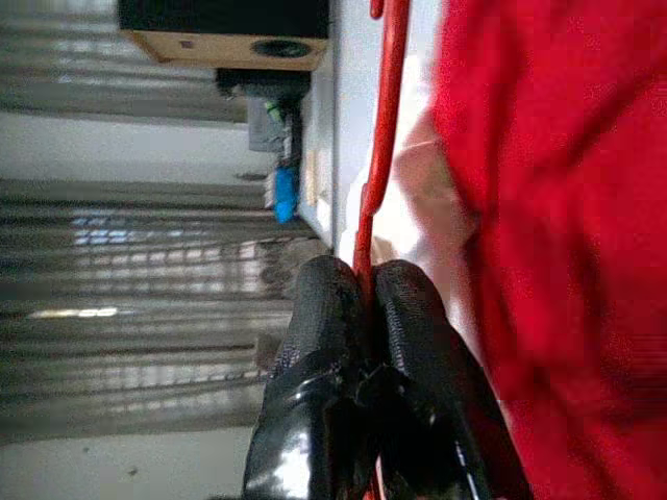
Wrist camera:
Work out how far point (411, 302) is from the camera's viewpoint. Round it. -> Its depth is about 0.07 m.
Quick one: depth of point (341, 327)? Round it. -> Depth: 0.07 m.
Which is closer to where the photo was taken from, point (421, 327) or point (441, 80)? -> Point (421, 327) is in front.
Estimate depth: point (353, 273). Round it. -> 0.09 m from the camera.
Please report the distance between the lens and point (324, 286). Round it. -> It's roughly 0.08 m from the lens.
Can you tell if point (399, 326) is more than 0.1 m away from the camera? Reply YES or NO. -> NO
